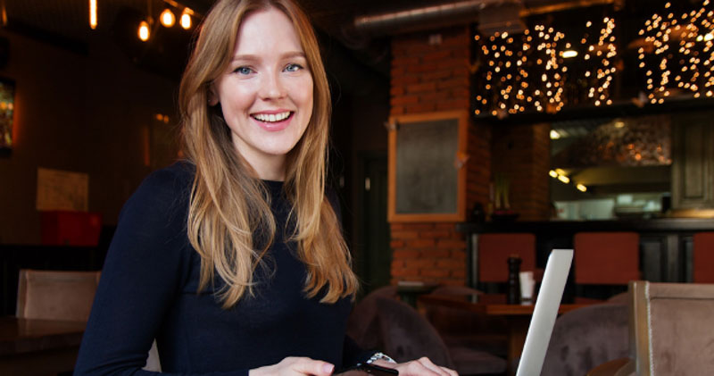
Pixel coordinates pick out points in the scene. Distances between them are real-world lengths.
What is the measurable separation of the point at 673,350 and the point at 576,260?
3.35 meters

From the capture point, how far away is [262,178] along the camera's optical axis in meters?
1.13

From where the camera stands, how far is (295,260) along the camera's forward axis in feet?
3.49

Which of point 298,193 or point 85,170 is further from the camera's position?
point 85,170

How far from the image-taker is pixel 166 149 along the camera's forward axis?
8594 millimetres

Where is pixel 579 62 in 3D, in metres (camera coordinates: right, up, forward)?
(2.26, 1.28, 6.31)

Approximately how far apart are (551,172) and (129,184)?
574 cm

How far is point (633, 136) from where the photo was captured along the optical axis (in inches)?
308

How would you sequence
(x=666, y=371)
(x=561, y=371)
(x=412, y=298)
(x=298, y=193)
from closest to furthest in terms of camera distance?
(x=298, y=193), (x=666, y=371), (x=561, y=371), (x=412, y=298)

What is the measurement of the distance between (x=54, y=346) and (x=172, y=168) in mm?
1211

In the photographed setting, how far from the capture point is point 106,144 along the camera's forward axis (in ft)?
25.9

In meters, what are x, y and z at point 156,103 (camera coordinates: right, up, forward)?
(-2.72, 1.15, 8.46)

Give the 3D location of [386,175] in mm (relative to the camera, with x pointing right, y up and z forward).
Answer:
(462, 193, 9617)

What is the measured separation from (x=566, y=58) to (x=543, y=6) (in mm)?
1167

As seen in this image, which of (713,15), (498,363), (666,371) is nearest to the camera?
(666,371)

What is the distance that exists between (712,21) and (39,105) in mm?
7131

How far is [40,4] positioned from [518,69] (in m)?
4.72

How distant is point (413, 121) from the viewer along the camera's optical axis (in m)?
6.31

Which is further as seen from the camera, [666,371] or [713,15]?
[713,15]

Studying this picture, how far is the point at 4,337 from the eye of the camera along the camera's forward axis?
185 centimetres

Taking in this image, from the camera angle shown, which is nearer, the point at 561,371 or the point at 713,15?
the point at 561,371

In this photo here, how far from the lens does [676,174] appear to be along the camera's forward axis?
7.55 metres

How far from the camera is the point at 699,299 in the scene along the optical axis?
176 centimetres
